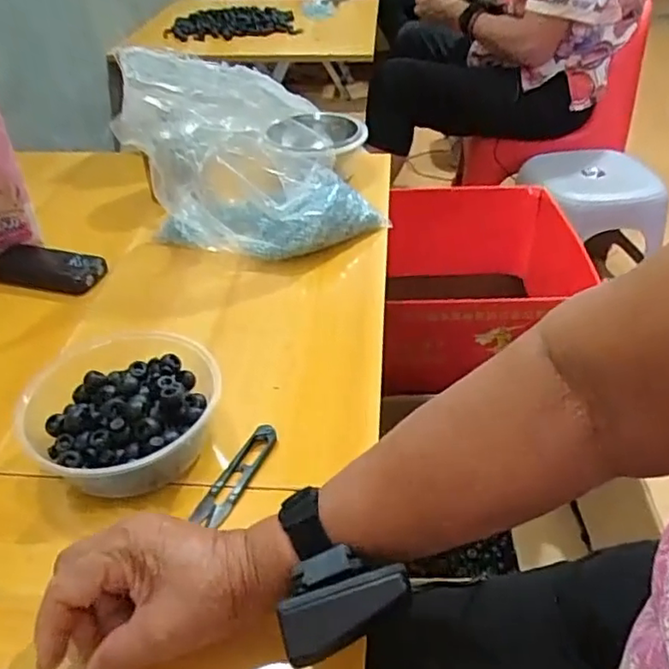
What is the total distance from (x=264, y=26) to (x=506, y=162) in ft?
2.098

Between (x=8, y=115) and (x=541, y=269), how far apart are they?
111.1 centimetres

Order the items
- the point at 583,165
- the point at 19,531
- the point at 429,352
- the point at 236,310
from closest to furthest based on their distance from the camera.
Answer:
the point at 19,531 < the point at 236,310 < the point at 429,352 < the point at 583,165

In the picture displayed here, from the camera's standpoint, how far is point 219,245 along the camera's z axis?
682 millimetres

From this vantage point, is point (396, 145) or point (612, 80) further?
point (396, 145)

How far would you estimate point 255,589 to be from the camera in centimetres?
33.3

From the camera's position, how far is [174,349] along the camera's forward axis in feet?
1.638

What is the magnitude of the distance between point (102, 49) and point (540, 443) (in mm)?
1354

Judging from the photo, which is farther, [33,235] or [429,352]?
[429,352]

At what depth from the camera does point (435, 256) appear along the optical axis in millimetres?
1191

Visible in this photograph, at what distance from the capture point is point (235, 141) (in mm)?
628

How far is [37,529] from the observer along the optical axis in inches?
16.80

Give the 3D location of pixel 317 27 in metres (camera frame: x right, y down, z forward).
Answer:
(-0.040, -0.726, 1.456)

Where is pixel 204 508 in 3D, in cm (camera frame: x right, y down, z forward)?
(-9.2, 12.2, 43.2)

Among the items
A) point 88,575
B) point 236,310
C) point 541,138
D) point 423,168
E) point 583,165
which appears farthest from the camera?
point 423,168

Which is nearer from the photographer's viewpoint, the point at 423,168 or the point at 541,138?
the point at 541,138

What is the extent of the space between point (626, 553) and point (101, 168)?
814 mm

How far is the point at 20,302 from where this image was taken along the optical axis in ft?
2.054

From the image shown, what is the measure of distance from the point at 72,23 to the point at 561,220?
1.059 metres

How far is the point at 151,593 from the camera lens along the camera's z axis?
1.078ft

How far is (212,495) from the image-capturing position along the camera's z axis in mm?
439

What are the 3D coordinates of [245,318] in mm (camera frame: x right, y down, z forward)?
(-91, -16, 634)

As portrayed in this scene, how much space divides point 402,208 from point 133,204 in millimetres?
514
